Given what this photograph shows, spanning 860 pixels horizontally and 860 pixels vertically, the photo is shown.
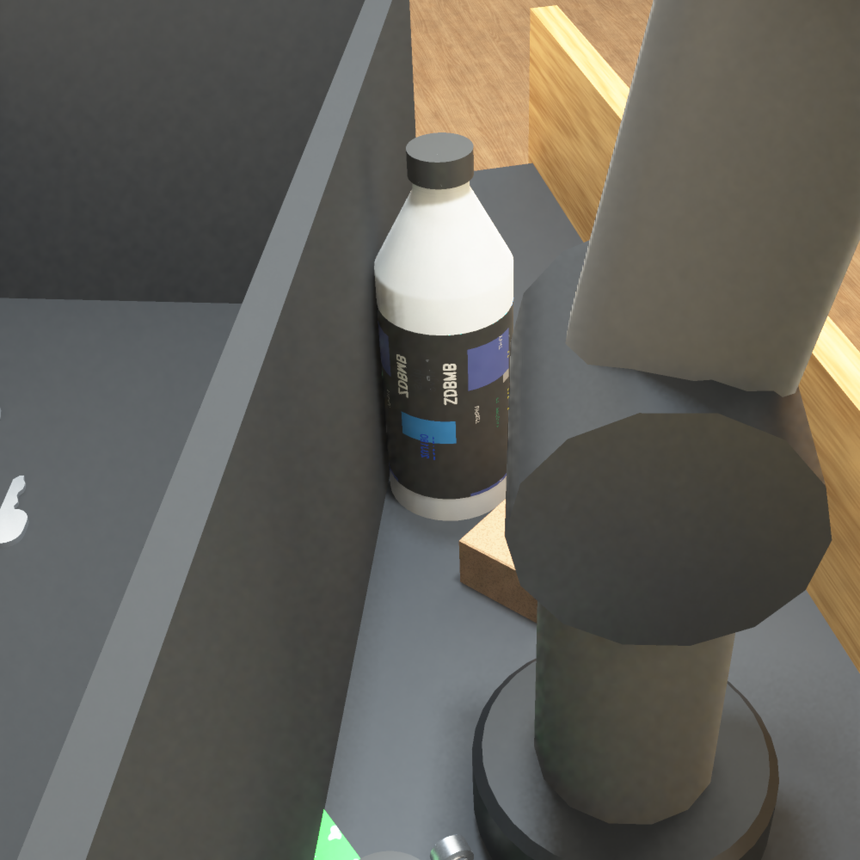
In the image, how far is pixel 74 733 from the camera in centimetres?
27.1

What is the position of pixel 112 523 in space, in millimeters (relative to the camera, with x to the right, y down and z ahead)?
(-166, 49, 649)

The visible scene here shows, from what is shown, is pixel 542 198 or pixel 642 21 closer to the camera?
pixel 542 198

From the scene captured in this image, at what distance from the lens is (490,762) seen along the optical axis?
48.4cm

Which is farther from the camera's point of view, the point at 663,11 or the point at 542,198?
the point at 542,198

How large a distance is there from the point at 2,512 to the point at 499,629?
0.889ft

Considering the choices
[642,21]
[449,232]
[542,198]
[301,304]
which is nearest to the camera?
[301,304]

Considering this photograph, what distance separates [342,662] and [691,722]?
6.75 inches

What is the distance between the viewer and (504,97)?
2924 millimetres

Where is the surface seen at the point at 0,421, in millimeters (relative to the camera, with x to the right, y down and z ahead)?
(-249, -5, 722)

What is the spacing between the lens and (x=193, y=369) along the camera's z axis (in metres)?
0.756

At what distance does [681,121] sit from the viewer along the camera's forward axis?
300 millimetres

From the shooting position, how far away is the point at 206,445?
0.348 m

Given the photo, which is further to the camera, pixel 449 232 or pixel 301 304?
pixel 449 232

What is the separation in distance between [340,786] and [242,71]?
41.0cm

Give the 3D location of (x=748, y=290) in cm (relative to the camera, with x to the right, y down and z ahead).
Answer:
(8.1, -3.5, 31.6)

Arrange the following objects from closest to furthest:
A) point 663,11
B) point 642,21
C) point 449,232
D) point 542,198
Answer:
point 663,11, point 449,232, point 542,198, point 642,21

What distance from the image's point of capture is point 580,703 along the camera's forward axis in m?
0.429

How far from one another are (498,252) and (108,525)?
25.0 cm

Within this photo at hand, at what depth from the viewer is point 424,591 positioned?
0.606m

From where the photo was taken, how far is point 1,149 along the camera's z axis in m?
0.760

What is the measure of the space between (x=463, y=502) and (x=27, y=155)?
356 mm

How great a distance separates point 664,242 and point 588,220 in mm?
539
